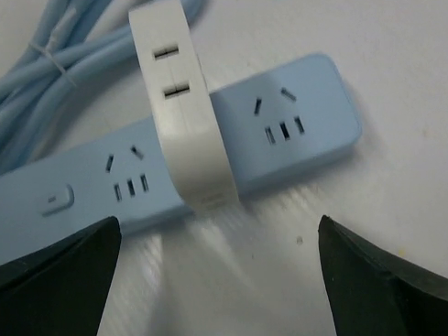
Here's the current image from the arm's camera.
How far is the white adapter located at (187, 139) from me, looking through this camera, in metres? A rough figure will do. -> About 0.10 metres
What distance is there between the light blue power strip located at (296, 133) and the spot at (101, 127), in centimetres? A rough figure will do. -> About 11 centimetres
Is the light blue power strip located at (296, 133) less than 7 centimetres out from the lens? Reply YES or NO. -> NO
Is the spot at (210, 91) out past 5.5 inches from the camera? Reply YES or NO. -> YES
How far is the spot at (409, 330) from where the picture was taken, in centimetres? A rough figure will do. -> About 7 centimetres
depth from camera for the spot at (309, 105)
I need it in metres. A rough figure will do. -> About 0.15 metres
